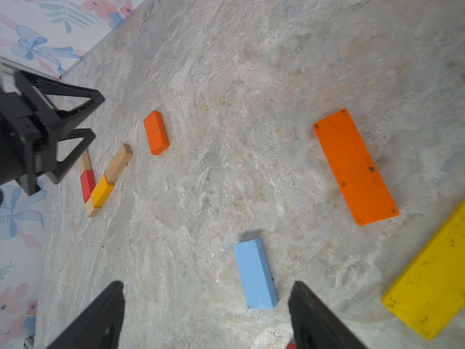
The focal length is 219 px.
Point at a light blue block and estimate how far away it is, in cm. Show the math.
Position in the image: (254, 272)
Edge pixels: (240, 278), (270, 271)
Apparent span = √((270 - 240)² + (278 - 271)²) = 31 px
True span ≈ 3.2 cm
Depth = focal length × true span / apparent span = 219 × 3.2 / 31 = 22.6 cm
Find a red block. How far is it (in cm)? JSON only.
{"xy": [88, 185], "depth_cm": 45.2}
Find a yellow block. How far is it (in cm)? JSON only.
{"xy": [459, 268], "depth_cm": 14.2}
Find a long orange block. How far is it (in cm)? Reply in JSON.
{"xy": [355, 167], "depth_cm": 18.3}
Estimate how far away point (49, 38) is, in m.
0.554
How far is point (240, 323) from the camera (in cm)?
24.2
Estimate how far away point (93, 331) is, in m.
0.068
